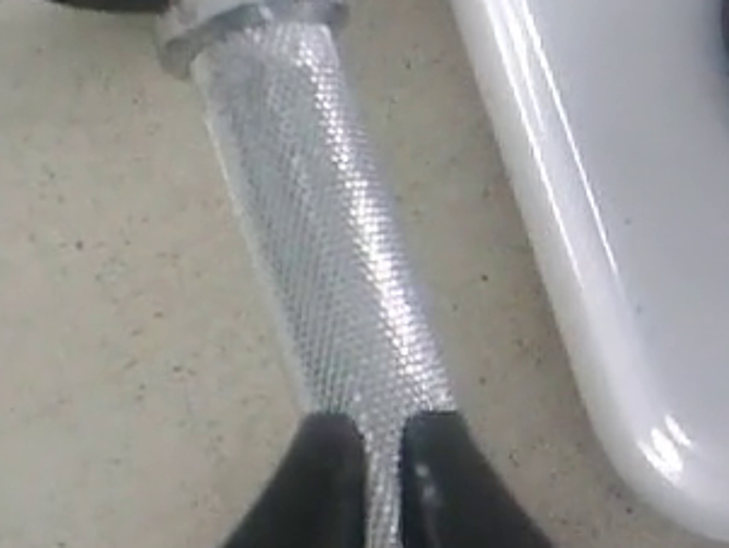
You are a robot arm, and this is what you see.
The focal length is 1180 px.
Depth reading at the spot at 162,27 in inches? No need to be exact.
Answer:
8 inches
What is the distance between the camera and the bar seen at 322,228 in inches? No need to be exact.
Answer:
7 inches
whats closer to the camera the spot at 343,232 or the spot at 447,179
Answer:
The spot at 343,232
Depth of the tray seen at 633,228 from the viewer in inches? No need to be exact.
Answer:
10 inches
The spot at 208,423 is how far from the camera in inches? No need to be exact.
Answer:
9 inches
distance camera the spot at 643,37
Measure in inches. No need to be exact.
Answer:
10 inches
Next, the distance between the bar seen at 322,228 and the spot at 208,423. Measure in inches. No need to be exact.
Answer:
3 inches
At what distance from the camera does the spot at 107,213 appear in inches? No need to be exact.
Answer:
10 inches
